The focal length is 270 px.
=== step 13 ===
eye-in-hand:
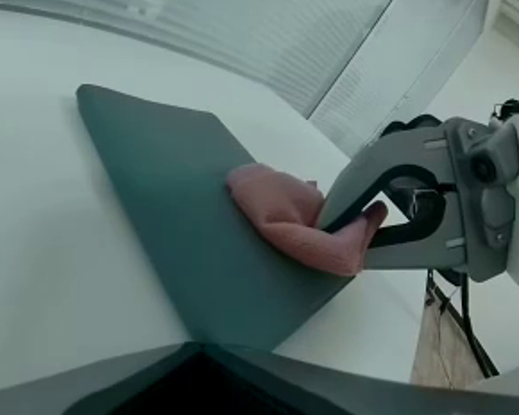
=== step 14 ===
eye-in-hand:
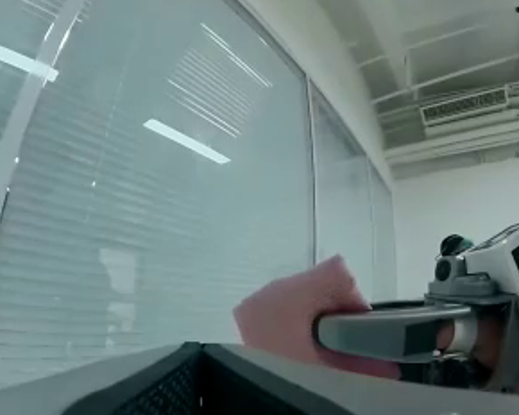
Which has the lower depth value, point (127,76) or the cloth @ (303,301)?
The cloth @ (303,301) sits closer.
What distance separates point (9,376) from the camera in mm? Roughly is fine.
Depth: 258 millimeters.
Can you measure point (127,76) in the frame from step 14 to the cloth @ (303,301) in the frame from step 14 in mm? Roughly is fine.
Roughly 600 millimeters.
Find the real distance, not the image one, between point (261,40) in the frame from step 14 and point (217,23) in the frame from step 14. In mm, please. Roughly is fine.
Looks like 322 millimeters.
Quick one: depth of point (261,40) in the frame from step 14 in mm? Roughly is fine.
About 1130 millimeters from the camera.
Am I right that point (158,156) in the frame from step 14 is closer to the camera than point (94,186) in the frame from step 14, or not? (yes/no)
No
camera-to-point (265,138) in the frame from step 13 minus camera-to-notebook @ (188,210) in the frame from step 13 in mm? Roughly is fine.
It's 223 millimeters deeper.
